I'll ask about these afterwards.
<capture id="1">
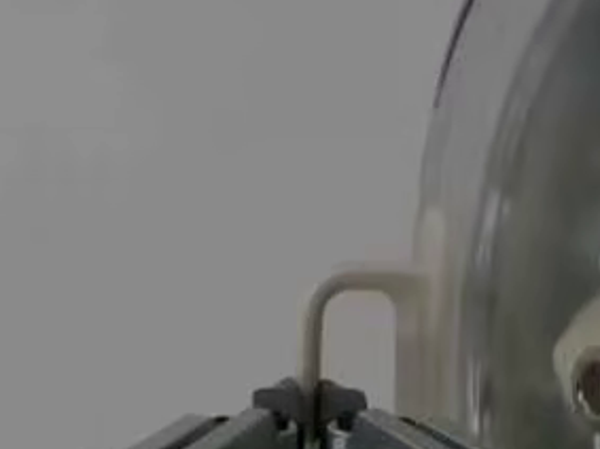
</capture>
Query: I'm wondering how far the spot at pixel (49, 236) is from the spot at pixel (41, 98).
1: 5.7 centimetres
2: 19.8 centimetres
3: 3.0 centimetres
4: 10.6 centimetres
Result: 4
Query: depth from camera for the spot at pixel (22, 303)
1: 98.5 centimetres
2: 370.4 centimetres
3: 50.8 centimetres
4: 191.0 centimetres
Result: 3
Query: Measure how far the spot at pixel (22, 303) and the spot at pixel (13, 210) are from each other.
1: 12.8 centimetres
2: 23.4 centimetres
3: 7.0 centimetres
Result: 3
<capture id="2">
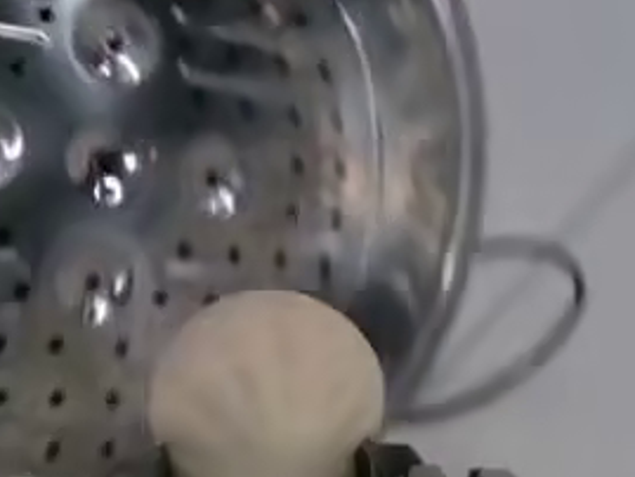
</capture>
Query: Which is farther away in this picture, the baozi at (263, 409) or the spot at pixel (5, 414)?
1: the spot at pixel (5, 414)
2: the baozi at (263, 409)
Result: 1
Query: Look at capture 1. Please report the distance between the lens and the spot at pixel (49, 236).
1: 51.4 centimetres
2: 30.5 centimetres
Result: 1
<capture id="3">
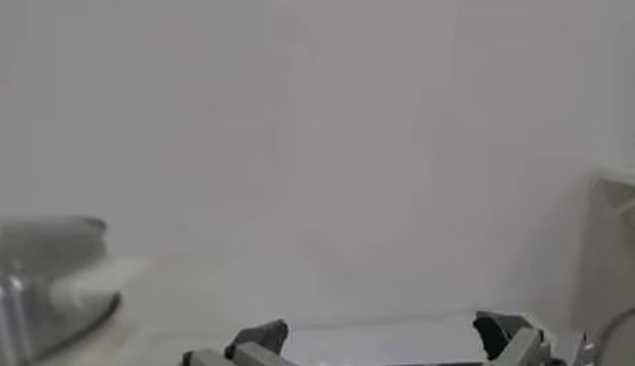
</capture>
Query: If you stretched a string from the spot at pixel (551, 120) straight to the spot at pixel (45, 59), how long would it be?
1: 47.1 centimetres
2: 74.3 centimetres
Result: 2
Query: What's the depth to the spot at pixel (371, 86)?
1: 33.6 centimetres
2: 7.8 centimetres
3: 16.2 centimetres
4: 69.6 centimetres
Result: 4
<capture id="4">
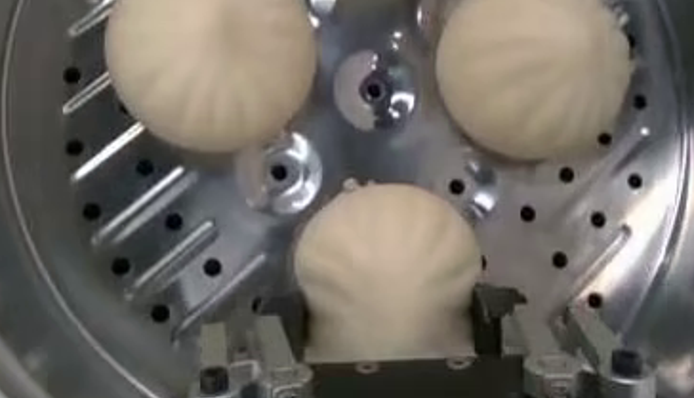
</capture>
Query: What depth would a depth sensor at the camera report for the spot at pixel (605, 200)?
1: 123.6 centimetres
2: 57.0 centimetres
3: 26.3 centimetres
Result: 3
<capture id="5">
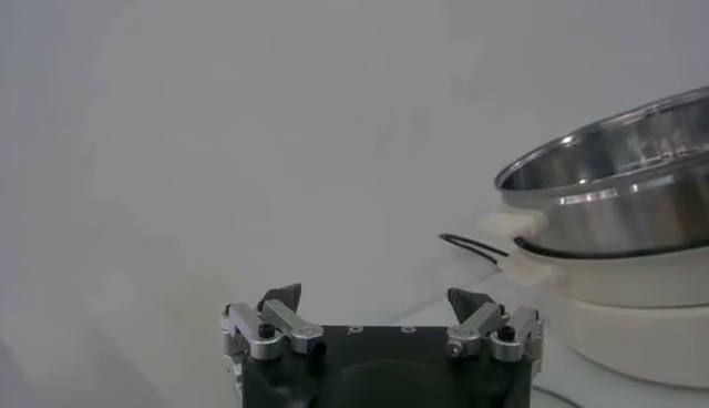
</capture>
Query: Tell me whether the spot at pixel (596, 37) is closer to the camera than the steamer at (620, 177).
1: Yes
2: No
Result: 2
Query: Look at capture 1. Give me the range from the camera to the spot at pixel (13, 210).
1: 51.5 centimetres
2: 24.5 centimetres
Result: 1
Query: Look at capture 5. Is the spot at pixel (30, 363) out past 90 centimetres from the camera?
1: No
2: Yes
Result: 1
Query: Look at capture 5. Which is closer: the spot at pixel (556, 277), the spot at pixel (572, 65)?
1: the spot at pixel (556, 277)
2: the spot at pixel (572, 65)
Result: 1
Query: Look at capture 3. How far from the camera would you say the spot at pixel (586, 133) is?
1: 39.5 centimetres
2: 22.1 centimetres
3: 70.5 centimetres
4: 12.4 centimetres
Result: 3
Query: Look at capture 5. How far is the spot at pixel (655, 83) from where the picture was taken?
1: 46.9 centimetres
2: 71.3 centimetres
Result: 2
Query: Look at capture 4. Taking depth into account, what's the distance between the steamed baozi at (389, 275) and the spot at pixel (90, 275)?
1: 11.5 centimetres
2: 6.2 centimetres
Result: 1
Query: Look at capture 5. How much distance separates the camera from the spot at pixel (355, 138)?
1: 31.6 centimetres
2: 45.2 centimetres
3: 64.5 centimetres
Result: 3
